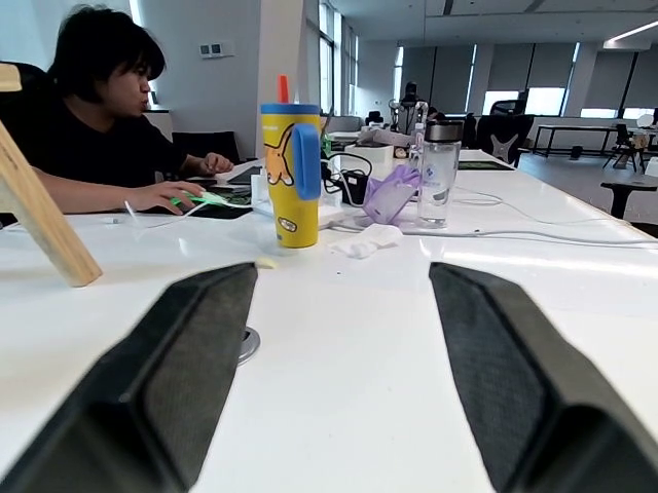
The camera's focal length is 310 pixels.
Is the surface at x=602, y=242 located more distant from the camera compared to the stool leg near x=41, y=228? Yes.
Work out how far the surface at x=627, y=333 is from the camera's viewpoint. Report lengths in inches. Its depth is about 11.7 in.
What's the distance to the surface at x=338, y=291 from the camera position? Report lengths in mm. Roughly 373 mm from the viewpoint.
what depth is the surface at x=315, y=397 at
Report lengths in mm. The depth is 227 mm.
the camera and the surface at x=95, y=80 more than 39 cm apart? Yes.
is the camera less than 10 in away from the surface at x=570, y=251 No.
